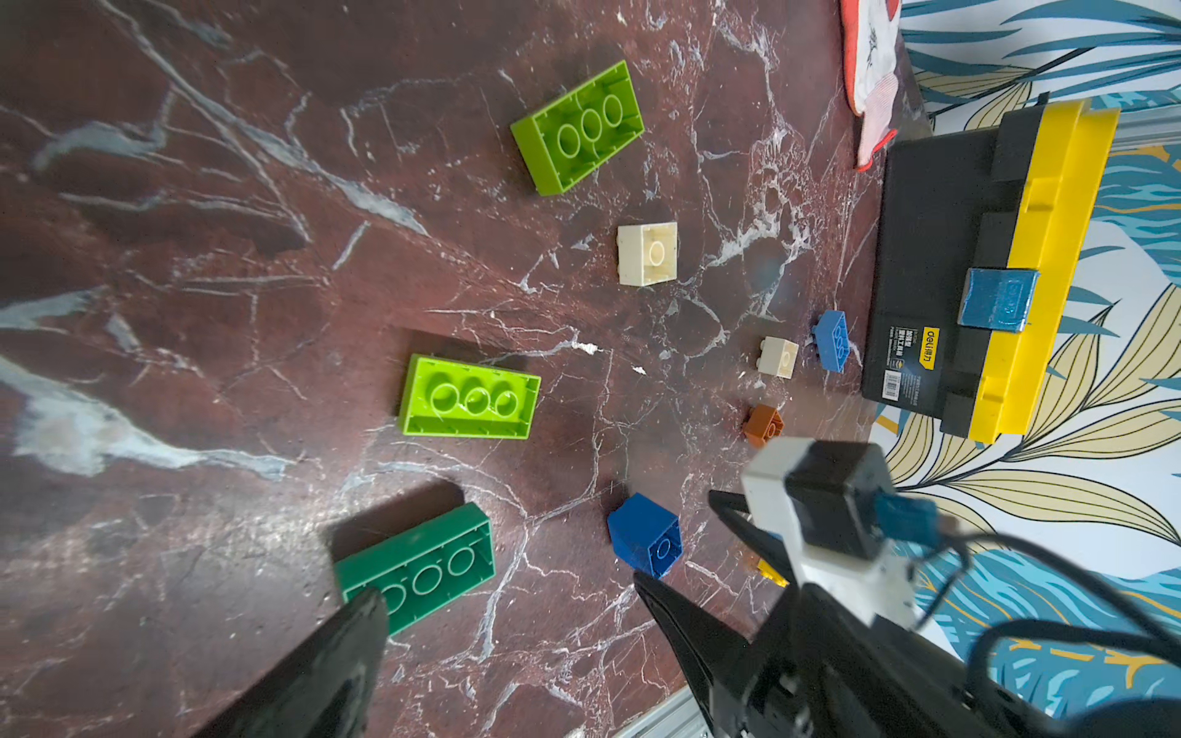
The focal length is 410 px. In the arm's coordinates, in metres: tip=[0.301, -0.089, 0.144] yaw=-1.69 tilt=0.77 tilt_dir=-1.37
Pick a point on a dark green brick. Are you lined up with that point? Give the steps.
Dark green brick: at (414, 568)
Spot straight below the gripper: (397, 432)
Offset right in the picture ≈ -0.006 m, after correcting for the viewing angle (in raw pixels, the point is right of the landing spot)
Offset up in the picture ≈ -0.052 m
Picture right, in the arm's axes = (cos(yaw), sin(yaw)) = (cos(-1.69), sin(-1.69)) = (-0.119, -0.993)
Picture up, in the arm's axes = (-sin(yaw), cos(yaw)) = (0.993, -0.119)
Move = offset right × picture right + offset up × picture up = -0.006 × (-0.119, -0.993) + (-0.052) × (0.993, -0.119) = (-0.051, 0.012) m
New position = tip + move = (0.301, -0.089) + (-0.051, 0.012) = (0.250, -0.077) m
Distance to move = √((-0.051)² + 0.012²) = 0.052 m
Lined up (within 0.02 m)? 0.052 ≥ 0.02, so no
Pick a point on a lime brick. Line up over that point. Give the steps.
Lime brick: at (470, 400)
Spot straight below the gripper: (397, 432)
Offset right in the picture ≈ 0.032 m
Offset up in the picture ≈ 0.009 m
Picture right, in the arm's axes = (cos(yaw), sin(yaw)) = (cos(-1.69), sin(-1.69)) = (-0.119, -0.993)
Picture up, in the arm's axes = (-sin(yaw), cos(yaw)) = (0.993, -0.119)
Move = offset right × picture right + offset up × picture up = 0.032 × (-0.119, -0.993) + 0.009 × (0.993, -0.119) = (0.005, -0.033) m
New position = tip + move = (0.301, -0.089) + (0.005, -0.033) = (0.306, -0.122) m
Distance to move = √(0.005² + (-0.033)²) = 0.033 m
Lined up to begin with (within 0.02 m)? 0.033 ≥ 0.02, so no
